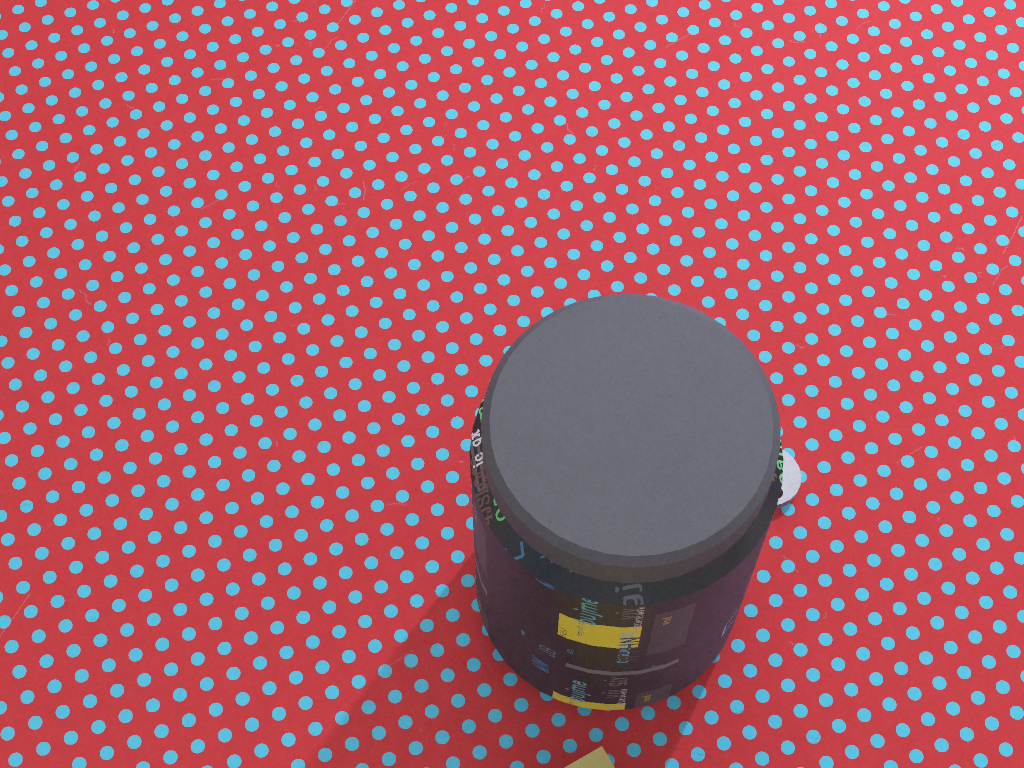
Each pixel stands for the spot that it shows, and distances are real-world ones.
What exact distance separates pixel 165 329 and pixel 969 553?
10.16 inches

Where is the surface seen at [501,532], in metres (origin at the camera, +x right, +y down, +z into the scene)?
(-0.003, 0.036, 0.435)

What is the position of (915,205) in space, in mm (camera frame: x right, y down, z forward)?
(132, -59, 592)

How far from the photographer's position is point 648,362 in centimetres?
43.4

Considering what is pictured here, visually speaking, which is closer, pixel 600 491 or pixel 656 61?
pixel 600 491

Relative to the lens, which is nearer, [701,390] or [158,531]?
[701,390]

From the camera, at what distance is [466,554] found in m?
0.540

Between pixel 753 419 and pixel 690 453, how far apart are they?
0.018 meters

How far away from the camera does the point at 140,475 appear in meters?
0.551

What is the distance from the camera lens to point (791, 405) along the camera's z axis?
1.841ft

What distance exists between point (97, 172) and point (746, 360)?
0.261 m

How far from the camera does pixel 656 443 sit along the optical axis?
42.5cm

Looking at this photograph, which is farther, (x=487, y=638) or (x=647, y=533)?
(x=487, y=638)

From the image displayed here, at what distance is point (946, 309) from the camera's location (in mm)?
576

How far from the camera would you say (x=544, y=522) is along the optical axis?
41.6cm

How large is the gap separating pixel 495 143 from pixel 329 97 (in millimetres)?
59

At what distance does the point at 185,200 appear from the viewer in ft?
1.944
